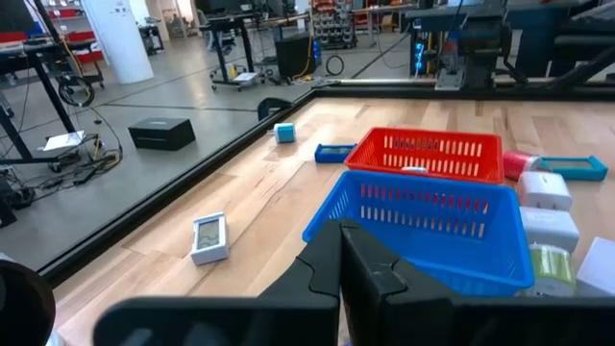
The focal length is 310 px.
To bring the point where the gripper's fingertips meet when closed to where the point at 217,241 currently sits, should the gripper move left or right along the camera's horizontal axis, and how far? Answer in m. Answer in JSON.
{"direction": "left", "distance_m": 0.105}

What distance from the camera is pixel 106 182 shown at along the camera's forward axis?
2490mm

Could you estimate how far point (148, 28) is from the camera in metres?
5.57

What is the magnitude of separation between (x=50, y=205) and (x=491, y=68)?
2848 mm

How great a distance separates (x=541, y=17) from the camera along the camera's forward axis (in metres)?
0.78

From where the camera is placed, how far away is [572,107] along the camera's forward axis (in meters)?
0.55

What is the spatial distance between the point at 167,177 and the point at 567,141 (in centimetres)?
247.1

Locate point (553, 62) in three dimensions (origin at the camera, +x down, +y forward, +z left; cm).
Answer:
(-29.9, 81.4, -64.4)

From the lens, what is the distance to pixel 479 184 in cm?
27.5

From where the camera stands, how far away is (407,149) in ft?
1.32

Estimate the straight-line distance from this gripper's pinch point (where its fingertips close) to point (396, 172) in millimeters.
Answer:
213

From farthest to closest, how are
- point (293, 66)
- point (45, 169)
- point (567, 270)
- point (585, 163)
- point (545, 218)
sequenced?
point (293, 66) > point (45, 169) > point (585, 163) > point (545, 218) > point (567, 270)

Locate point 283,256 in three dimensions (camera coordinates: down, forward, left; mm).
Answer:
(79, 308, 26)

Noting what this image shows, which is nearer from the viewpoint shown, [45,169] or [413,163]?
[413,163]

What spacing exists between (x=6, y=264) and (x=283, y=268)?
19.3 cm

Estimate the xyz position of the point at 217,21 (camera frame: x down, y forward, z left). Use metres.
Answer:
(-1.871, 3.749, 1.124)

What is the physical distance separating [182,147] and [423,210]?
116.55 inches

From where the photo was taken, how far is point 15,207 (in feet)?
7.48

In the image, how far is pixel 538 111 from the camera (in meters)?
0.54

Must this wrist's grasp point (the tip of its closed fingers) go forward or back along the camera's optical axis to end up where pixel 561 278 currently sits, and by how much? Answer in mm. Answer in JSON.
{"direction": "forward", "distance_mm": 107}

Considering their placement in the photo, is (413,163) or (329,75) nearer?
(413,163)

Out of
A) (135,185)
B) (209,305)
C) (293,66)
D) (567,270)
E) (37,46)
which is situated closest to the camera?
(209,305)

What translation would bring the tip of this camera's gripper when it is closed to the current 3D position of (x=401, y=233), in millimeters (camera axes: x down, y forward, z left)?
(38, 203, -81)

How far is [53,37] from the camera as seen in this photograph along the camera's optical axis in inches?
110.61

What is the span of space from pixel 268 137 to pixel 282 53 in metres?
4.07

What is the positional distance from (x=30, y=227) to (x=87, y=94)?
196.4 cm

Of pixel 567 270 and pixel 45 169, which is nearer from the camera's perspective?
pixel 567 270
